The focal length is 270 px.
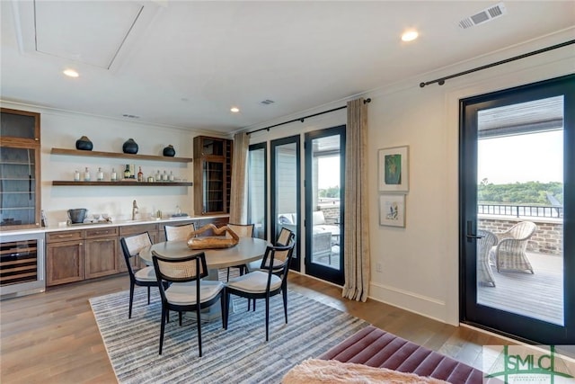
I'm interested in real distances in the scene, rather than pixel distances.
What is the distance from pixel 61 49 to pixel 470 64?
3.88 meters

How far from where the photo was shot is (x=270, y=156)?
5.18 metres

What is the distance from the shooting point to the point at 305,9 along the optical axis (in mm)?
1930

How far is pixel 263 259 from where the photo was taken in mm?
2713

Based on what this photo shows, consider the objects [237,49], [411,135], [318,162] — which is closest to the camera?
[237,49]

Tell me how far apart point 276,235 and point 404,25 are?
3.86 metres

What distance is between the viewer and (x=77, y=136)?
15.1 feet

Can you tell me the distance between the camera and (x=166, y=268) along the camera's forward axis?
2334mm

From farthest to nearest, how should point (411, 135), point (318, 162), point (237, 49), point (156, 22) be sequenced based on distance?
point (318, 162), point (411, 135), point (237, 49), point (156, 22)

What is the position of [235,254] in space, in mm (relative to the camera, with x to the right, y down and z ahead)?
(-526, 641, 2768)

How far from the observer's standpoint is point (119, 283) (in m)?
4.17

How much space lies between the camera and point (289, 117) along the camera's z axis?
4.74 meters

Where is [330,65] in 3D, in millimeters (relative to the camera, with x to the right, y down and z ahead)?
(443, -1316, 2820)

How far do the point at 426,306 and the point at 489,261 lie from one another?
0.83 metres

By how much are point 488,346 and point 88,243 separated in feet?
17.1

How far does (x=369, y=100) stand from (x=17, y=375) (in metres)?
4.39

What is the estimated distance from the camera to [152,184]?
5.20m

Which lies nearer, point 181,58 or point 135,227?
point 181,58

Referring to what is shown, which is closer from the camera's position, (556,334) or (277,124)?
(556,334)

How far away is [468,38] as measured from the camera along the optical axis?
2.33m

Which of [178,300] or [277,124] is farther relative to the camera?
[277,124]

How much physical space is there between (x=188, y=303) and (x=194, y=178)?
383 centimetres

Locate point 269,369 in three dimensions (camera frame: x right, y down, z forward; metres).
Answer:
(-0.14, 1.44, 2.20)
